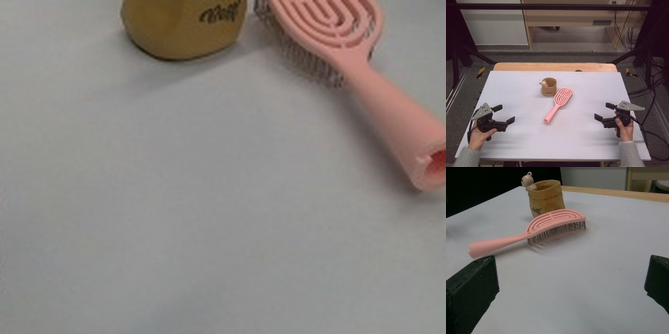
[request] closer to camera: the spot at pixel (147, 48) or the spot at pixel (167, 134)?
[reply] I'd say the spot at pixel (167, 134).
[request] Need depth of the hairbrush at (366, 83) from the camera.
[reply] The camera is 0.277 m from the hairbrush at (366, 83).
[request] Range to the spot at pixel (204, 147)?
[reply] The camera is 0.248 m from the spot at pixel (204, 147).
